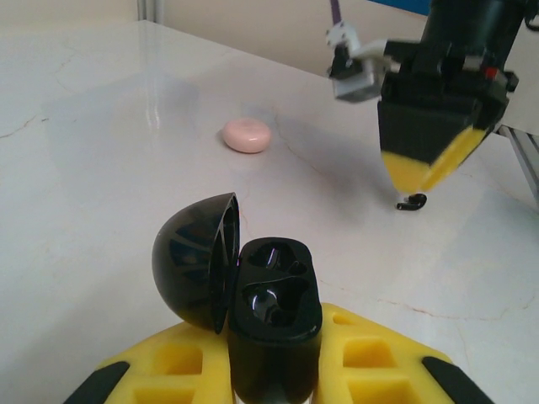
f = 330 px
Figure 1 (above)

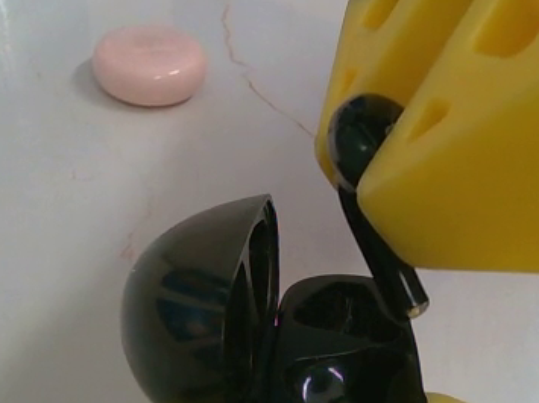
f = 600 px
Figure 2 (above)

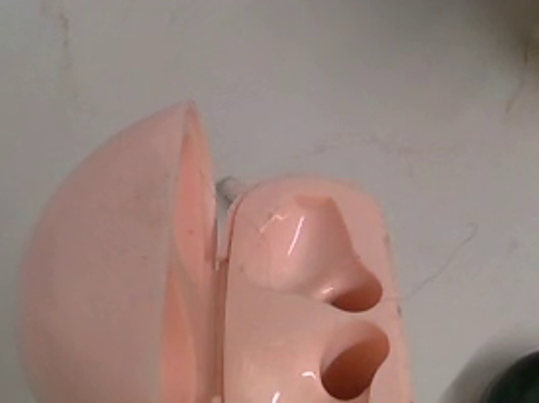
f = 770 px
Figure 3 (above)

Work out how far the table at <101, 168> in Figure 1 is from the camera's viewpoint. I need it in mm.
approximately 270 mm
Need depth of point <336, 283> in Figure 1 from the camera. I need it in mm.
approximately 220 mm
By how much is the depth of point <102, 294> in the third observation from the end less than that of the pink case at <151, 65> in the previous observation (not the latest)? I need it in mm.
83 mm
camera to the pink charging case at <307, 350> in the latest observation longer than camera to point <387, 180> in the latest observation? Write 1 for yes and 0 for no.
0
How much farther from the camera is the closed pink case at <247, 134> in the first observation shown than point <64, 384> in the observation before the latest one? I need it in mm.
151 mm
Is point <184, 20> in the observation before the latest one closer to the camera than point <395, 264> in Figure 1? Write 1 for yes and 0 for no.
0
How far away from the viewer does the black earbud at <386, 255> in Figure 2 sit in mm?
approximately 77 mm
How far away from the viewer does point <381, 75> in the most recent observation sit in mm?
approximately 252 mm
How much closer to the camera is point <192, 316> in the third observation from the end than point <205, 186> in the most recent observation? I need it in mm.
30 mm
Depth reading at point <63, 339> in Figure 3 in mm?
approximately 67 mm
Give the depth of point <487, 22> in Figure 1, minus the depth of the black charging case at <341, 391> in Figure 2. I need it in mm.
125 mm
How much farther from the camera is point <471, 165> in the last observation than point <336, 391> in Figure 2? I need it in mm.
162 mm
